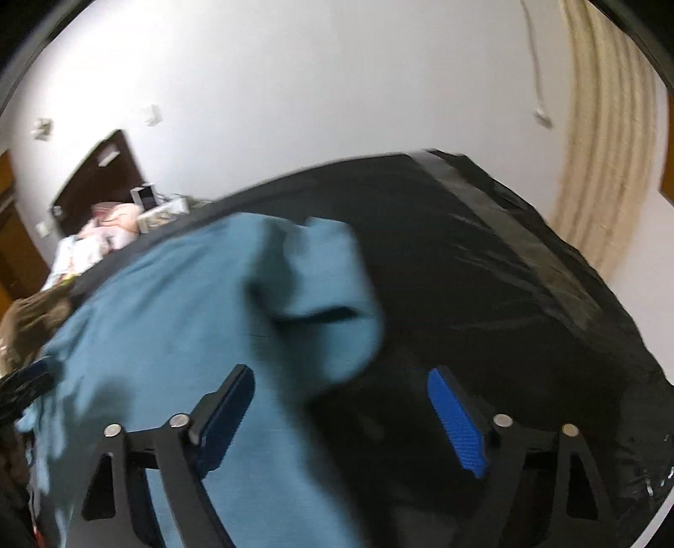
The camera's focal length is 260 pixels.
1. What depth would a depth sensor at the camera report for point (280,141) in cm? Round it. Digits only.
94
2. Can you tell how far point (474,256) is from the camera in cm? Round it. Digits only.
24
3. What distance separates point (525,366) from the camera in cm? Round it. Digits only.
15
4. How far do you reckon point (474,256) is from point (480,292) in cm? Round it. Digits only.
5
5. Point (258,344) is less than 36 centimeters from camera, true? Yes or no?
yes
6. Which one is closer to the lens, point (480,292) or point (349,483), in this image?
point (349,483)
